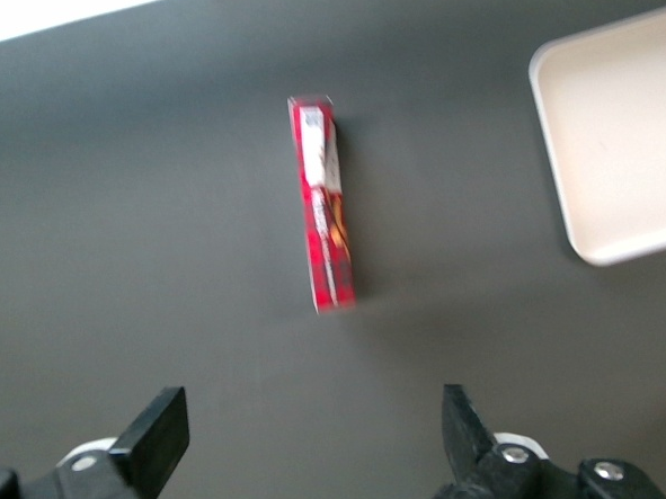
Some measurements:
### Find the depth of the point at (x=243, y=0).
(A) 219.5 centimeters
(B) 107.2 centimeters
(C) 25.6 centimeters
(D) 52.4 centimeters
(D) 52.4 centimeters

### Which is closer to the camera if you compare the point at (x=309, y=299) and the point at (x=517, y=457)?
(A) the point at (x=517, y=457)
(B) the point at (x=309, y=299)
(A) the point at (x=517, y=457)

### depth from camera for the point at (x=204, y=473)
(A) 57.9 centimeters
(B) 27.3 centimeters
(A) 57.9 centimeters

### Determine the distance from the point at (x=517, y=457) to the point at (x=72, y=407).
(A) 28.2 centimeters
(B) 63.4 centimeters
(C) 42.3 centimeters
(B) 63.4 centimeters

